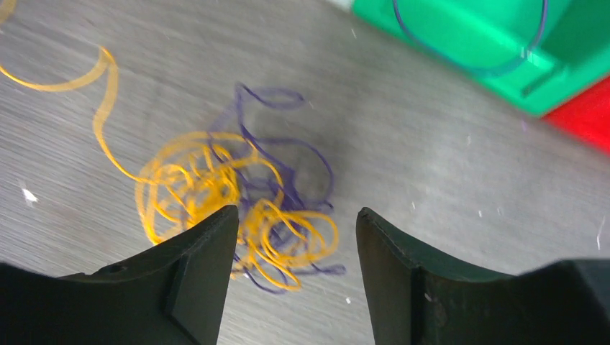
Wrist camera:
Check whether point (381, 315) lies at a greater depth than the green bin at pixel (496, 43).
Nope
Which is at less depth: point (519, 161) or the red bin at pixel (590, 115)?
The red bin at pixel (590, 115)
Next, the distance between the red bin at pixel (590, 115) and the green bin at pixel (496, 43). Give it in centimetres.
About 6.2 centimetres
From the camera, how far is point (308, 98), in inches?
About 8.4 inches
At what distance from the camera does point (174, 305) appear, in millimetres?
About 77 millimetres
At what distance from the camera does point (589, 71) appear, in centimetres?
About 13.9 centimetres
